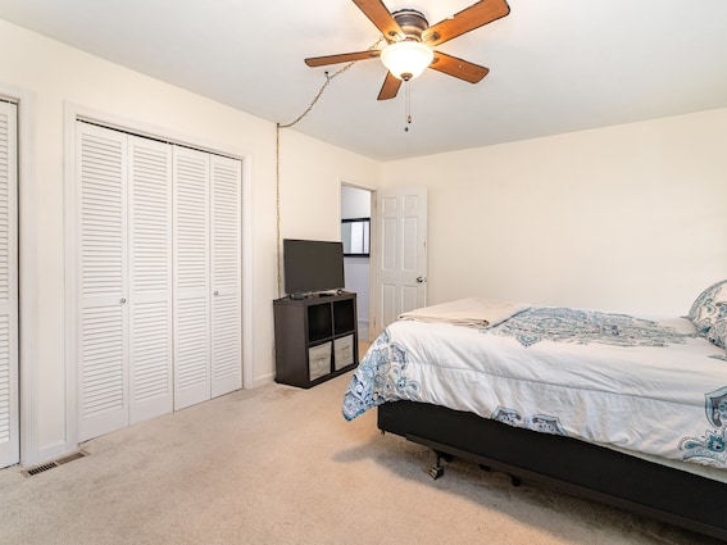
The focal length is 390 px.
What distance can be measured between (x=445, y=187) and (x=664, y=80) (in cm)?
235

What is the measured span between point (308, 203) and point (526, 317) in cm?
252

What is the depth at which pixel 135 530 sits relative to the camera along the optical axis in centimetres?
173

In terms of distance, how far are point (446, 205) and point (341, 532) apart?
3.76 m

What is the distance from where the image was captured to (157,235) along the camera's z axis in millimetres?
2925

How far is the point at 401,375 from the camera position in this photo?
7.03ft

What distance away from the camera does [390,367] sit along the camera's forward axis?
86.1 inches

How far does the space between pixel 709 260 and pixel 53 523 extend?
4763mm

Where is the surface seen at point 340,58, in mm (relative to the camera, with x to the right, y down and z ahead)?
(-116, -1108, 2017)

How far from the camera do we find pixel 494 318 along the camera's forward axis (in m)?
2.32

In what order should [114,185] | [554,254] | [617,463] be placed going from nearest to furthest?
[617,463]
[114,185]
[554,254]

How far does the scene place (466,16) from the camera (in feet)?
5.41

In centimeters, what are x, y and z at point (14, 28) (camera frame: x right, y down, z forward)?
(-193, -135, 222)

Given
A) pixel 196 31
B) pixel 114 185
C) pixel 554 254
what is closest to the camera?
pixel 196 31

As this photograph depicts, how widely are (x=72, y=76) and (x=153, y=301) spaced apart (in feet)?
4.97

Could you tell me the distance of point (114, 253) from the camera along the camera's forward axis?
269cm

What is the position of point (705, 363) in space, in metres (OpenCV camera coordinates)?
(1.33, 0.35, 1.47)

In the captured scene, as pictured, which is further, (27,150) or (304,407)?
(304,407)

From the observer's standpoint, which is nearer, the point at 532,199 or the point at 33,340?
the point at 33,340

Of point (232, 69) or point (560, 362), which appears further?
point (232, 69)

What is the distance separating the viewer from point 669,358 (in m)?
1.54

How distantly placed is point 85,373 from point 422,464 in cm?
219

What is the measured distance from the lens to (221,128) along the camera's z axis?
3.30m
